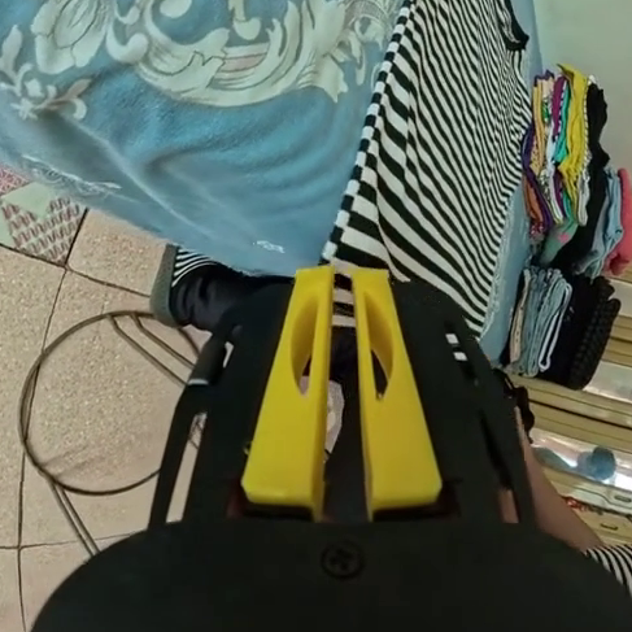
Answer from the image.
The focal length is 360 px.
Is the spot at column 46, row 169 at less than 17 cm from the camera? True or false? false
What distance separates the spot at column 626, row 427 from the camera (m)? 1.315 m
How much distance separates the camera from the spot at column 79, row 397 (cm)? 71.0 cm
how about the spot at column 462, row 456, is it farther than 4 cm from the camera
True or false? true
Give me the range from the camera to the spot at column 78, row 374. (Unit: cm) 69.5 cm
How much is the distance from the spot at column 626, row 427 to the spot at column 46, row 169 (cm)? 211.2 cm
